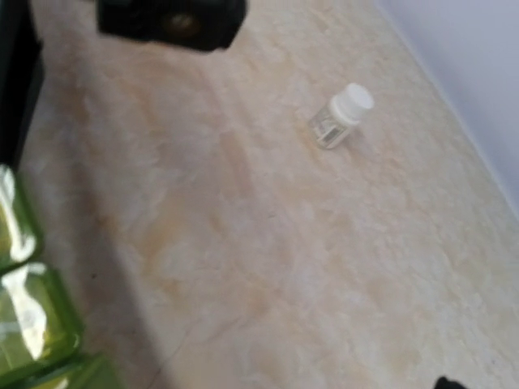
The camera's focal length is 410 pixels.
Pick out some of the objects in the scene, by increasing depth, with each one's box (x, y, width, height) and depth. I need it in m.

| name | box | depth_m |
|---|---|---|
| green plastic bottle | [0, 263, 84, 125] | 0.100 |
| green plastic bottle | [0, 165, 43, 109] | 0.104 |
| white pill bottle | [309, 83, 66, 66] | 0.343 |

